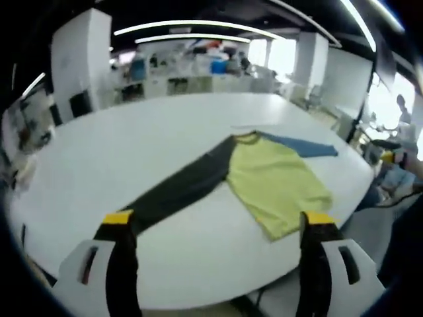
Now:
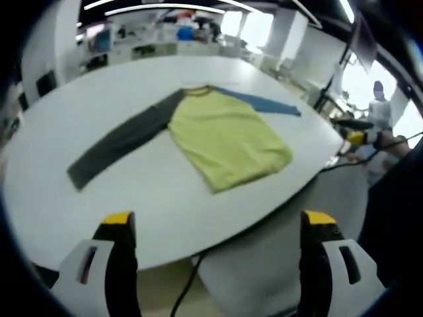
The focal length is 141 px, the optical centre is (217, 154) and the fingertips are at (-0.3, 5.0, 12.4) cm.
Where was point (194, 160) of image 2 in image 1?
[254, 213]
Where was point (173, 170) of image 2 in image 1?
[236, 222]
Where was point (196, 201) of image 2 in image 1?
[255, 248]
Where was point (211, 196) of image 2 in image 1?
[268, 244]
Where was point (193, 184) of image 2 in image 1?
[254, 234]
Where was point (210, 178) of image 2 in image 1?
[268, 229]
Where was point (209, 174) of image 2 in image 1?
[267, 225]
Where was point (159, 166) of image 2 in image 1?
[222, 219]
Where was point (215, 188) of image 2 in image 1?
[272, 237]
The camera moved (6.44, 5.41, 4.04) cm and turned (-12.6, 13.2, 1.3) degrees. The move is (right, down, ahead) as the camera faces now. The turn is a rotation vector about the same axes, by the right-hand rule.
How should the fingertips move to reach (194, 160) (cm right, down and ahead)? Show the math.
Match in image 1: (254, 213)
Lens distortion: too large to triangulate
Depth by eye: about 29.8 cm
Right of the camera = (x - centre x) * depth / focal length = (194 - 217) * 29.8 / 141 = -4.9 cm
Down from the camera = (y - centre y) * depth / focal length = (160 - 154) * 29.8 / 141 = 1.3 cm
Offset = (right, down, depth) - fingertips = (-4.9, 1.3, 29.8) - (-0.3, 5.0, 12.4) = (-4.6, -3.7, 17.4) cm
Between the fingers? no
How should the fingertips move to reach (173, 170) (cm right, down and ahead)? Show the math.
Match in image 1: (236, 222)
Lens distortion: too large to triangulate
Depth by eye: about 27.9 cm
Right of the camera: about -8.9 cm
Down from the camera: about 3.1 cm
Offset = (right, down, depth) - fingertips = (-8.9, 3.1, 27.9) - (-0.3, 5.0, 12.4) = (-8.6, -1.9, 15.5) cm
Between the fingers? no
